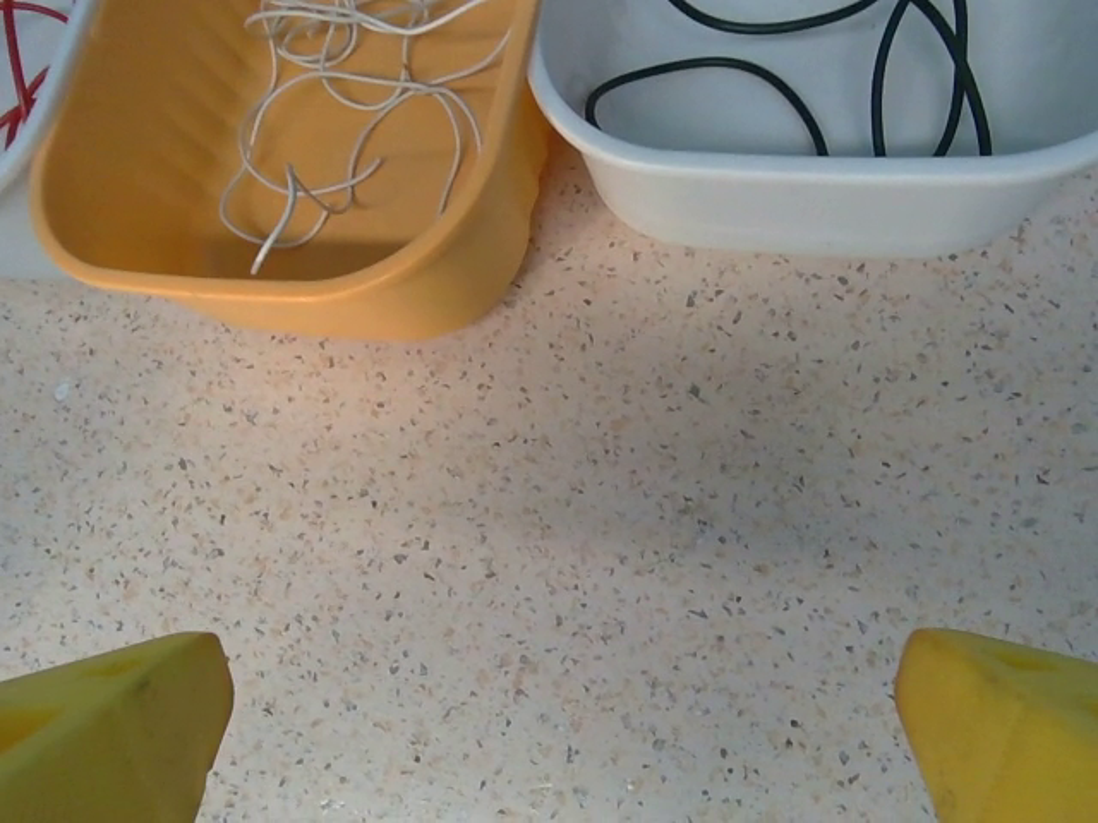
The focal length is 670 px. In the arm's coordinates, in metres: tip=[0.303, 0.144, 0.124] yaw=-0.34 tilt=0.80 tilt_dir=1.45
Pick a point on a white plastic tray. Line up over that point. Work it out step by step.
White plastic tray: at (704, 162)
Where the gripper would land: (643, 651)
Error right in the picture: about 0.028 m
Error up in the picture: about 0.114 m
Picture right, in the arm's axes = (cos(yaw), sin(yaw)) = (cos(-0.34), sin(-0.34)) = (0.943, -0.333)
Picture up, in the arm's axes = (-sin(yaw), cos(yaw)) = (0.333, 0.943)
Move = error right * picture right + error up * picture up = 0.028 * (0.943, -0.333) + 0.114 * (0.333, 0.943) = (0.064, 0.098) m
Goal = tip + move = (0.303, 0.144) + (0.064, 0.098) = (0.367, 0.242) m
Distance to move = sqrt(0.064^2 + 0.098^2) = 0.117 m
Lined up already (within 0.02 m)? 0.117 >= 0.02, so no
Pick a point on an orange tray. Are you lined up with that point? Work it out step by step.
Orange tray: at (139, 158)
Where the gripper would land: (643, 651)
Error right in the picture: about -0.169 m
Error up in the picture: about 0.170 m
Picture right, in the arm's axes = (cos(yaw), sin(yaw)) = (cos(-0.34), sin(-0.34)) = (0.943, -0.333)
Picture up, in the arm's axes = (-sin(yaw), cos(yaw)) = (0.333, 0.943)
Move = error right * picture right + error up * picture up = -0.169 * (0.943, -0.333) + 0.170 * (0.333, 0.943) = (-0.103, 0.217) m
Goal = tip + move = (0.303, 0.144) + (-0.103, 0.217) = (0.200, 0.361) m
Distance to move = sqrt((-0.103)^2 + 0.217^2) = 0.240 m
Lined up (within 0.02 m)? 0.240 >= 0.02, so no
